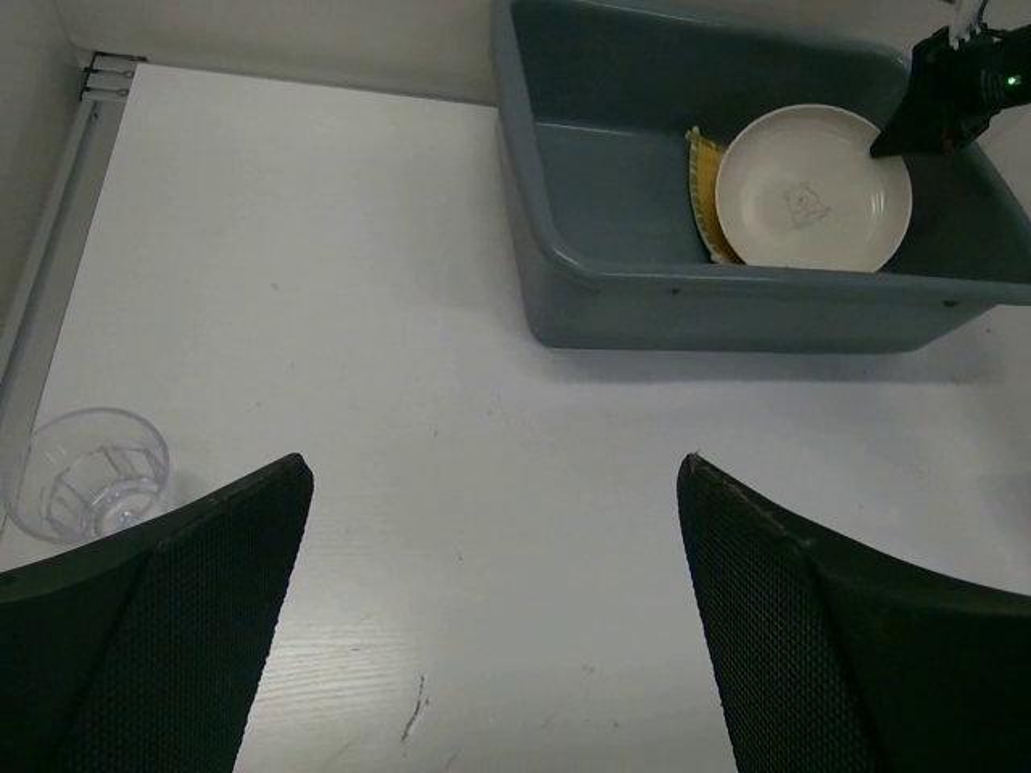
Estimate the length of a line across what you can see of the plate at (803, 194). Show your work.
True size ≈ 19.8 cm
Edge pixels: (718, 182), (911, 192)
Apparent size = √((911 - 718)² + (192 - 182)²) = 193 px
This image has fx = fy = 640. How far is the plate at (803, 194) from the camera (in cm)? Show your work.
Depth = focal length × true size / apparent size = 640 × 19.8 / 193 = 65.7 cm
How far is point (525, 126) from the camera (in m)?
0.500
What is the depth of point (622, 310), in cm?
51.6
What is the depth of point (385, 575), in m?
0.449
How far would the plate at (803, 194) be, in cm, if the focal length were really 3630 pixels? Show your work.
Depth = focal length × true size / apparent size = 3630 × 19.8 / 193 = 372.4 cm
